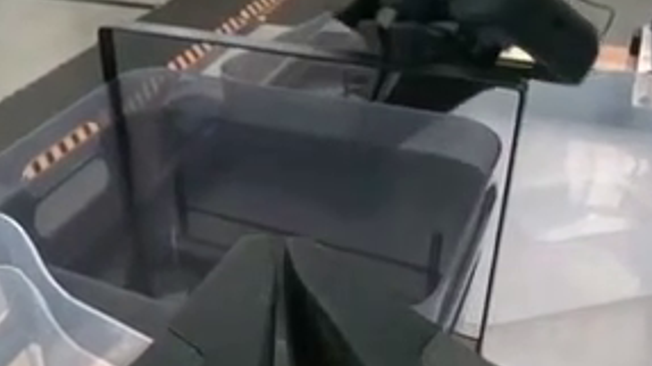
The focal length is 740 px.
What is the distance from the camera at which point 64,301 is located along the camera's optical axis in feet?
0.91

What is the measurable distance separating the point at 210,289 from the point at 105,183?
1.042 ft

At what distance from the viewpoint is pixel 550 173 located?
0.58 m

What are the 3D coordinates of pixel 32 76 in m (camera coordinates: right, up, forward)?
(-1.119, 0.406, 2.659)

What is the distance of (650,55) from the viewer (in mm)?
707

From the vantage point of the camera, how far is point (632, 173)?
57.8cm

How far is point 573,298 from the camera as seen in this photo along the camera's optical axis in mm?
464

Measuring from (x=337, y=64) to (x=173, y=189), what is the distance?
0.12 metres

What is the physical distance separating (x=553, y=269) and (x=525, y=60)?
0.569 feet

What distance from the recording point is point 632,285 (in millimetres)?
475

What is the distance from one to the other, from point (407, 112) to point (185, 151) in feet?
0.41

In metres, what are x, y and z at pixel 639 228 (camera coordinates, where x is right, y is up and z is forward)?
(0.202, -0.029, 0.521)

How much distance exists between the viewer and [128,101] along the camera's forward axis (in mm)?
394

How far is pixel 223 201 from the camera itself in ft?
1.32

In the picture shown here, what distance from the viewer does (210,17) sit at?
313.9 cm

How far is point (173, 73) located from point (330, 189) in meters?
0.10

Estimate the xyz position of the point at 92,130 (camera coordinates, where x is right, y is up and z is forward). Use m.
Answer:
(-0.122, 0.027, 0.369)
